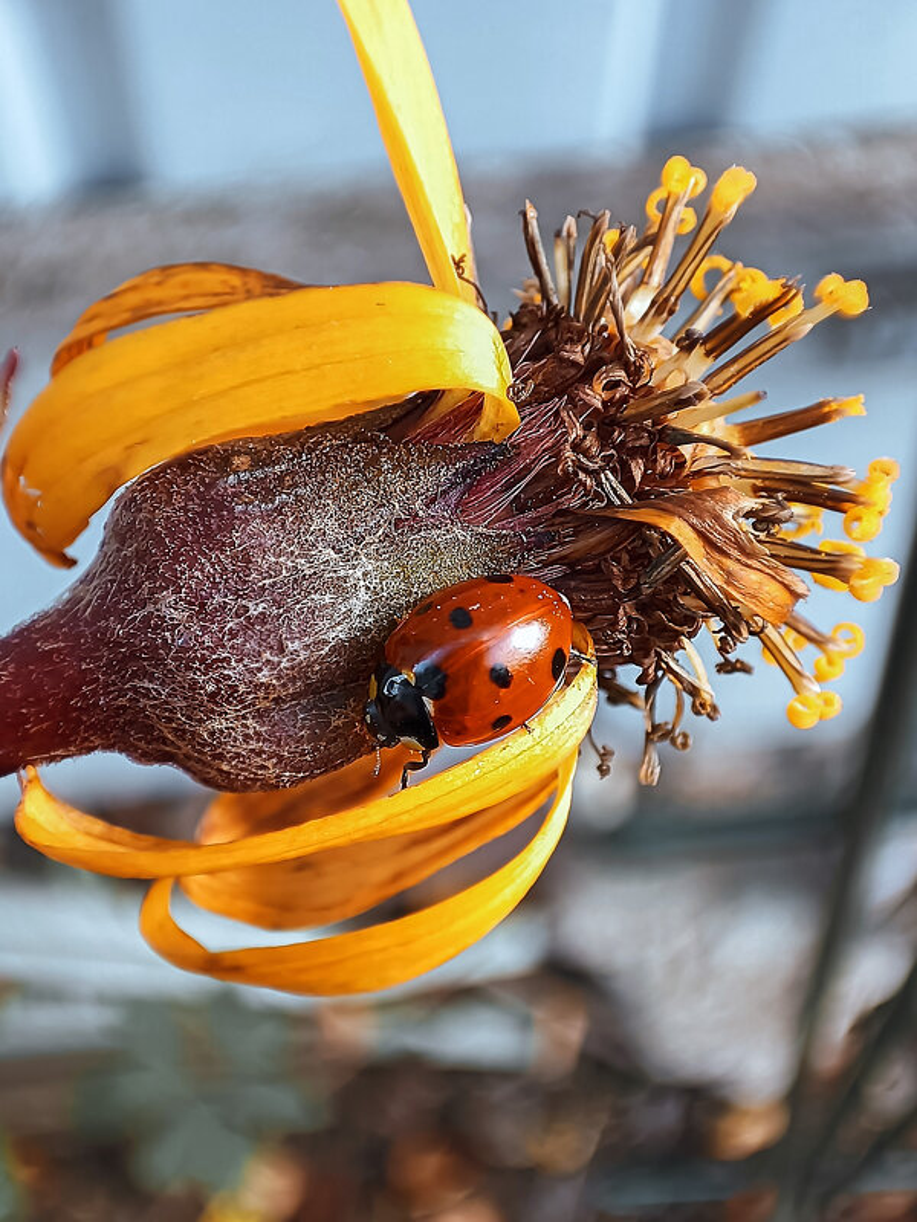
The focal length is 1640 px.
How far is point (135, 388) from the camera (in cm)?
4.5
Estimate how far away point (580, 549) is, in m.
0.054
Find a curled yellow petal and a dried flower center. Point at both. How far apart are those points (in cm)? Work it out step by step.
Curled yellow petal: pixel (320, 831), depth ≈ 4.6 cm
Dried flower center: pixel (674, 455), depth ≈ 5.4 cm
Difference in the image plane ≈ 1.6 cm
Depth difference = 5.4 - 4.6 = 0.8 cm
Distance = √(difference in the image plane² + depth difference²) = √(1.6² + 0.8²) = 1.8 cm
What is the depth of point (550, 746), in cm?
5.0
